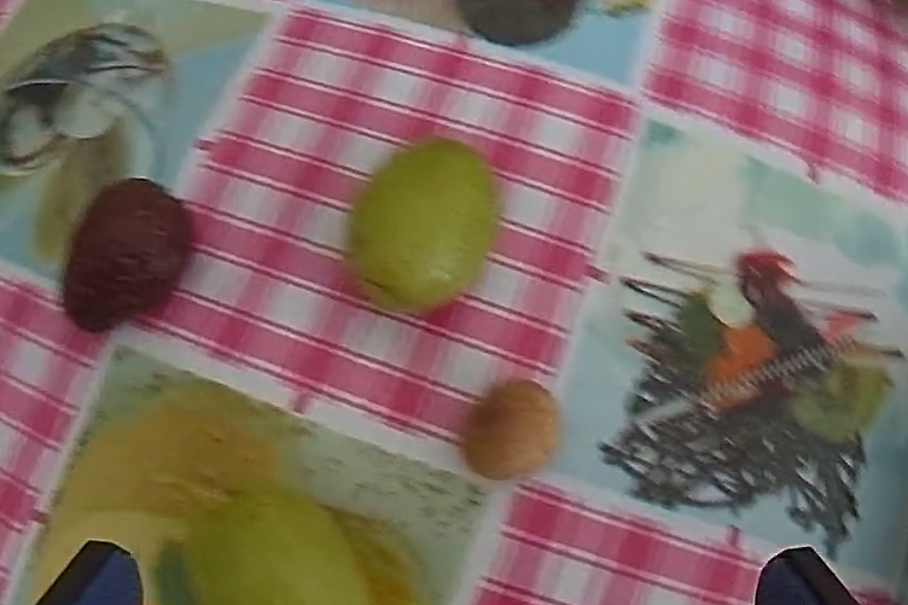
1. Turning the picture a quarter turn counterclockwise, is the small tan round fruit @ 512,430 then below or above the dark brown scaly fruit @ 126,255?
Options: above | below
above
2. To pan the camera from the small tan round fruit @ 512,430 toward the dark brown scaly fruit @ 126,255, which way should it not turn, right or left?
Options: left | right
right
